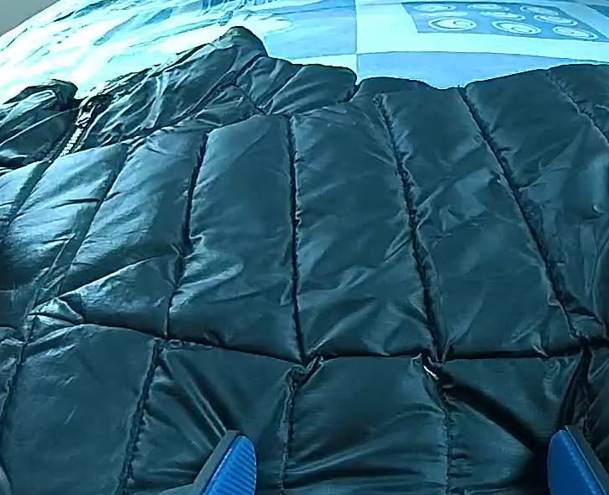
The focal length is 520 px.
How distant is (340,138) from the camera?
19.3 centimetres

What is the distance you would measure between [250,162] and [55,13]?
1075 mm

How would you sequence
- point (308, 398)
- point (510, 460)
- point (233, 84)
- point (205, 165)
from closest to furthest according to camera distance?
1. point (510, 460)
2. point (308, 398)
3. point (205, 165)
4. point (233, 84)

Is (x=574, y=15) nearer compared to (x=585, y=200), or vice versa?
(x=585, y=200)

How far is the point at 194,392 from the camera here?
12.5 cm

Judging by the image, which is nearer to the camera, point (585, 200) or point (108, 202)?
point (585, 200)

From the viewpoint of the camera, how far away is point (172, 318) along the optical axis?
14.5cm

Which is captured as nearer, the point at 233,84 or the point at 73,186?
the point at 73,186

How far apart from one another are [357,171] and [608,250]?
0.087 m

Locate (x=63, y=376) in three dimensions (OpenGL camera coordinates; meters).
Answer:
(-0.071, -0.034, -0.135)

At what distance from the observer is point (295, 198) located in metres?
0.174

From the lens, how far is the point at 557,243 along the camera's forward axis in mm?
132

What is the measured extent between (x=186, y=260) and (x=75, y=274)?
0.042 metres

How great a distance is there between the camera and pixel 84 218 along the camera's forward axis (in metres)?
0.190

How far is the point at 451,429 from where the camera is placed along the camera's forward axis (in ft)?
0.345

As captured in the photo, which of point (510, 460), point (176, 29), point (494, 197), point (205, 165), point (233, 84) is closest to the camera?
point (510, 460)

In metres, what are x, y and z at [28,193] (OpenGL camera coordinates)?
(-0.128, 0.028, -0.214)

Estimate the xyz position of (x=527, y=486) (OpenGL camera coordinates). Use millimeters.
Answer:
(45, -49, -92)

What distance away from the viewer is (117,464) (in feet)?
0.365

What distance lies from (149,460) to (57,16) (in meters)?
1.117

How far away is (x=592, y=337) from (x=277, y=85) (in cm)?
20.4

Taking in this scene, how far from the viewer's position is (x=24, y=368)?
14.0 centimetres

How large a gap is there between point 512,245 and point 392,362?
4.9cm
